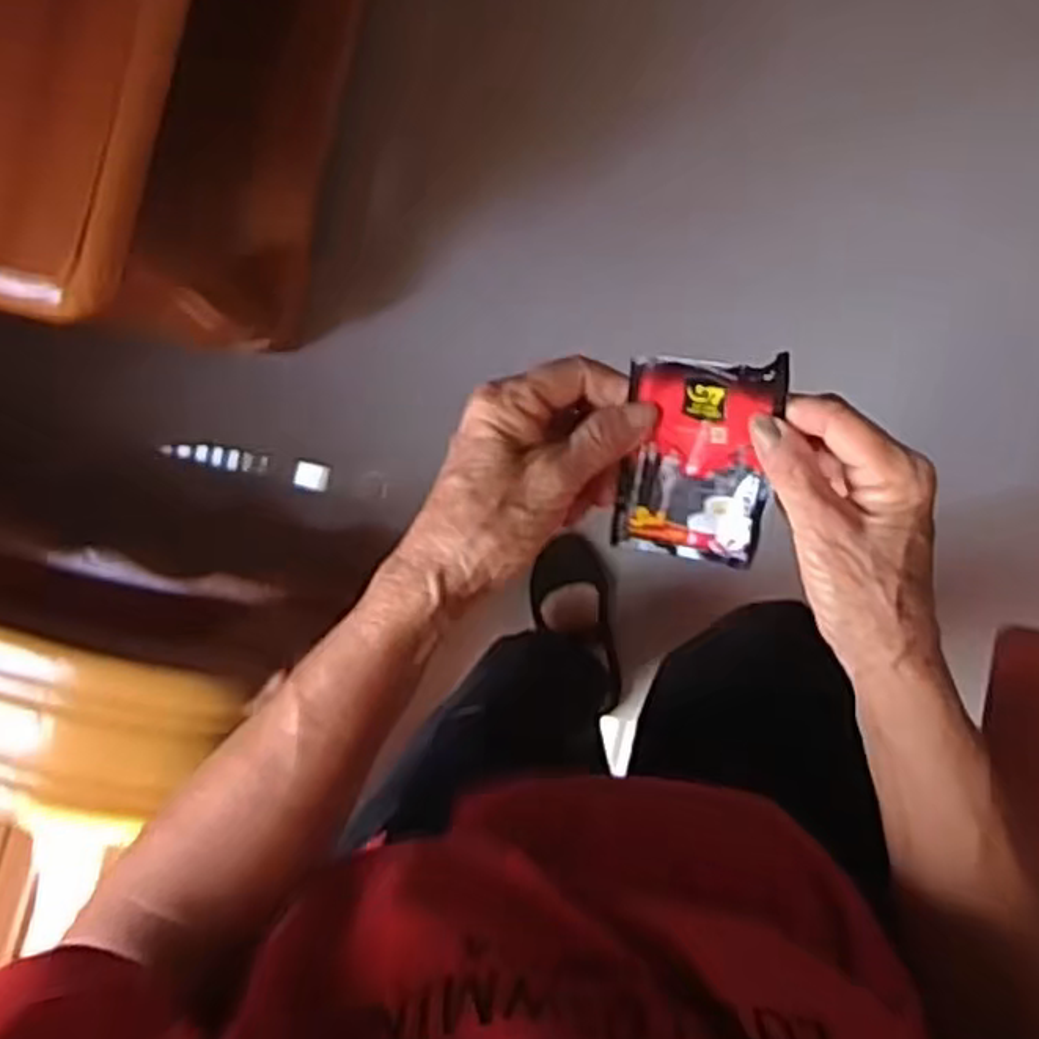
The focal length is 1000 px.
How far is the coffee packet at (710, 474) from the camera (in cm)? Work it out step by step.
Endpoints: (699, 362), (701, 563)
Real size: about 8.6 cm
Apparent size = sqrt((701 - 699)^2 + (563 - 362)^2) = 201 px
Depth = focal length * real size / apparent size = 1000 * 8.6 / 201 = 42.8 cm
